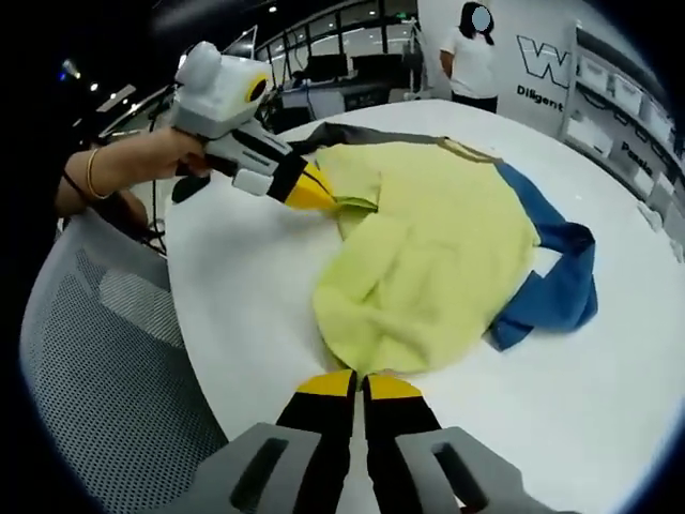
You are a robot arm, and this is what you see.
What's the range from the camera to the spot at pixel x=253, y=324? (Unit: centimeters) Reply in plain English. The camera is separated from the spot at pixel x=253, y=324 by 16.6 centimeters.
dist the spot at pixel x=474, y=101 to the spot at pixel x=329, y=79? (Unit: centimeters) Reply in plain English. distance from the spot at pixel x=474, y=101 to the spot at pixel x=329, y=79 is roughly 190.1 centimeters
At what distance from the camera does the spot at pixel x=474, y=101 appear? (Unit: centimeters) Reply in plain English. From the viewpoint of this photo, the spot at pixel x=474, y=101 is 107.9 centimeters away.
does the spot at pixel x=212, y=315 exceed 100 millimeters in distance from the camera Yes.
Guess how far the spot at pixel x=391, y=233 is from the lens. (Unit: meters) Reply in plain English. The range from the camera to the spot at pixel x=391, y=233 is 0.200 meters.
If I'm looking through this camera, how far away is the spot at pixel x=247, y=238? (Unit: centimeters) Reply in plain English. Seen from the camera, the spot at pixel x=247, y=238 lies at a depth of 23.7 centimeters.
